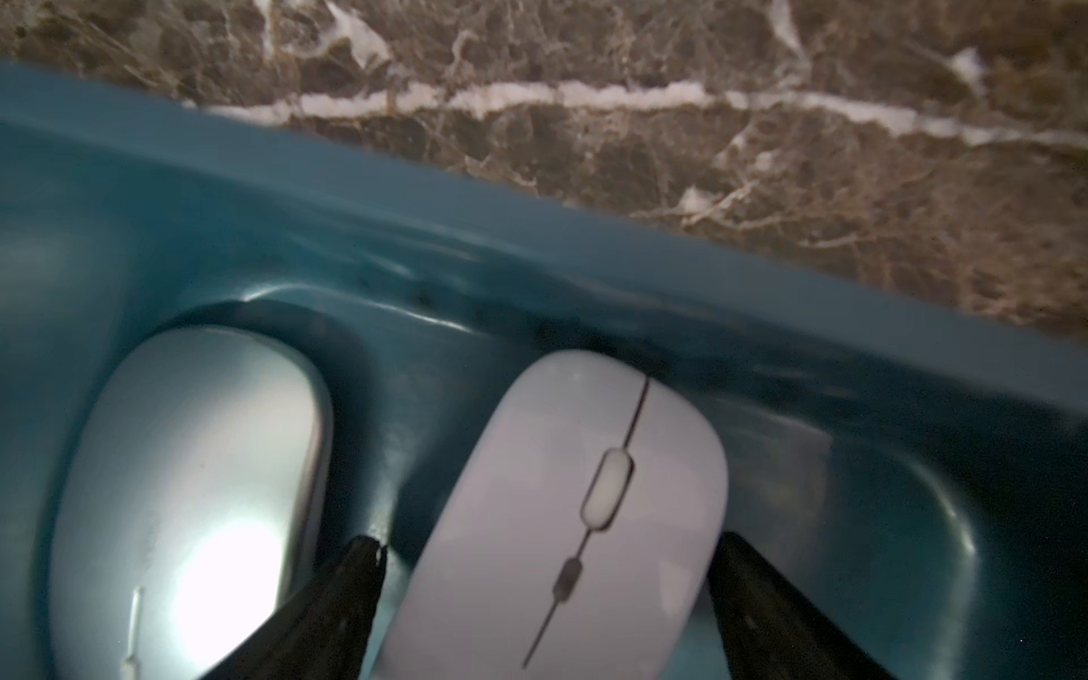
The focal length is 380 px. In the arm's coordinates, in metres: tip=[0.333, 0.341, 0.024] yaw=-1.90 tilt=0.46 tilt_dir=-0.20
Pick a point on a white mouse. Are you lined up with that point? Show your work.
White mouse: at (565, 517)
Spot straight below the gripper: (542, 558)
Offset right in the picture ≈ 0.006 m
Offset up in the picture ≈ 0.019 m
Picture right, in the arm's axes = (cos(yaw), sin(yaw)) = (cos(-1.90), sin(-1.90)) = (-0.323, -0.946)
Picture up, in the arm's axes = (-sin(yaw), cos(yaw)) = (0.946, -0.323)
Move = offset right × picture right + offset up × picture up = 0.006 × (-0.323, -0.946) + 0.019 × (0.946, -0.323) = (0.016, -0.012) m
Target = tip + move = (0.333, 0.341) + (0.016, -0.012) = (0.349, 0.329) m
Distance to move = √(0.016² + (-0.012)²) = 0.02000 m
Lined up (within 0.02 m)? 0.02000 ≥ 0.02, so no
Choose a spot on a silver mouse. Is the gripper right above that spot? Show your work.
Silver mouse: at (188, 500)
Spot straight below the gripper: (542, 558)
Offset right in the picture ≈ -0.079 m
Offset up in the picture ≈ 0.016 m
Picture right, in the arm's axes = (cos(yaw), sin(yaw)) = (cos(-1.90), sin(-1.90)) = (-0.323, -0.946)
Picture up, in the arm's axes = (-sin(yaw), cos(yaw)) = (0.946, -0.323)
Move = offset right × picture right + offset up × picture up = -0.079 × (-0.323, -0.946) + 0.016 × (0.946, -0.323) = (0.041, 0.070) m
Target = tip + move = (0.333, 0.341) + (0.041, 0.070) = (0.374, 0.411) m
Distance to move = √(0.041² + 0.070²) = 0.081 m
Lined up (within 0.02 m)? 0.081 ≥ 0.02, so no
